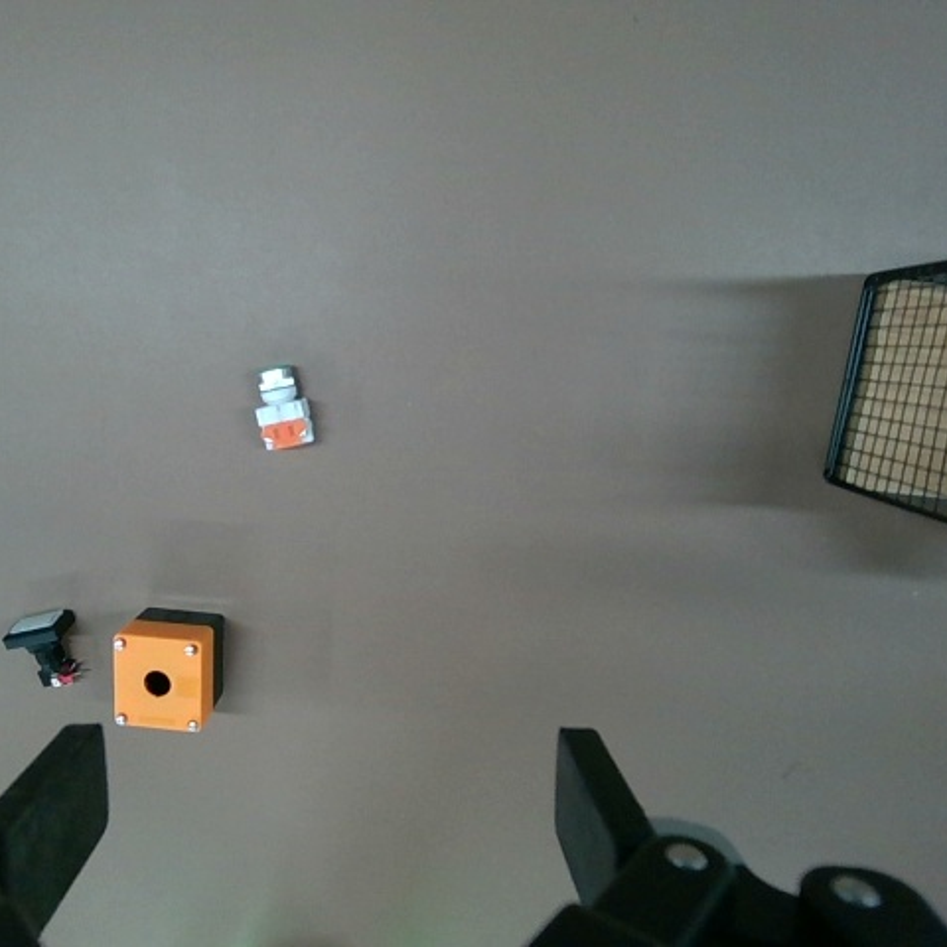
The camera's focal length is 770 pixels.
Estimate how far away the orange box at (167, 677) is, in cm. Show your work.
True size: about 8.7 cm
Opposite edges: (167, 620), (167, 730)
Apparent size = 730 - 620 = 110 px
Depth = focal length * true size / apparent size = 770 * 8.7 / 110 = 60.9 cm
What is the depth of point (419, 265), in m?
0.585
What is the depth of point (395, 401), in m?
0.606
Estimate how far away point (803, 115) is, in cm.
54.3
